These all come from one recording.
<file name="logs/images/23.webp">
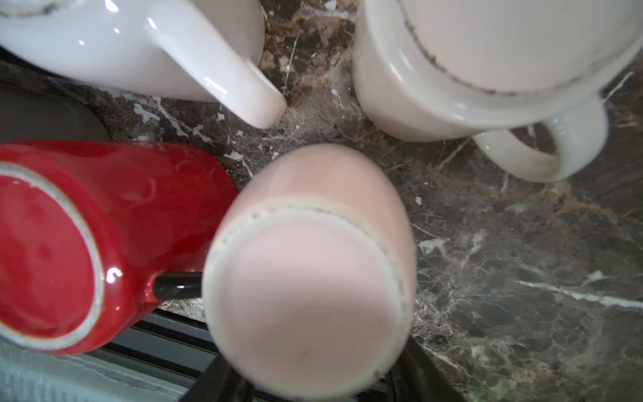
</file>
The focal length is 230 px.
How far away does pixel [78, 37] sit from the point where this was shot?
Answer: 6.6 centimeters
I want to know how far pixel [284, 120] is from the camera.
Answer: 14.8 centimeters
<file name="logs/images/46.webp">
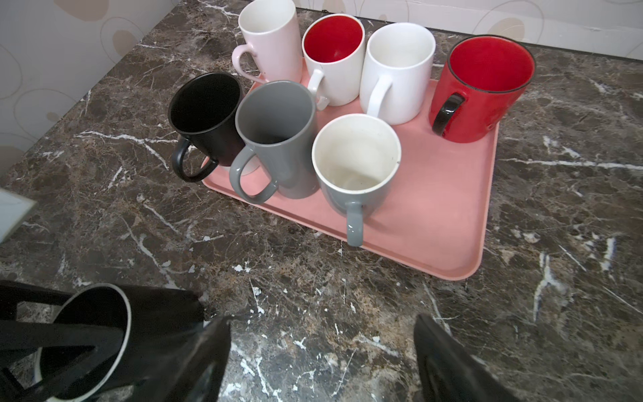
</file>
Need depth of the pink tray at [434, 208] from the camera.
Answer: 27.7 centimeters
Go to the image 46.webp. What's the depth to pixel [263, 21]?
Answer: 33.4 centimeters
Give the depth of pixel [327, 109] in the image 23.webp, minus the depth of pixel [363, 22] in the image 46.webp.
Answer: -29.8 centimeters
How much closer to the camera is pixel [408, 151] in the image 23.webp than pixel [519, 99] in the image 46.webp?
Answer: 18.5 centimeters
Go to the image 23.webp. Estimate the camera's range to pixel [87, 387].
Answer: 20.0 centimeters
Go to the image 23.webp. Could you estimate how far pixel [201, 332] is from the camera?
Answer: 18.2 centimeters
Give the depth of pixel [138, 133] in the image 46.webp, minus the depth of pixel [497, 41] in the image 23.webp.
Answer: 34.4 centimeters
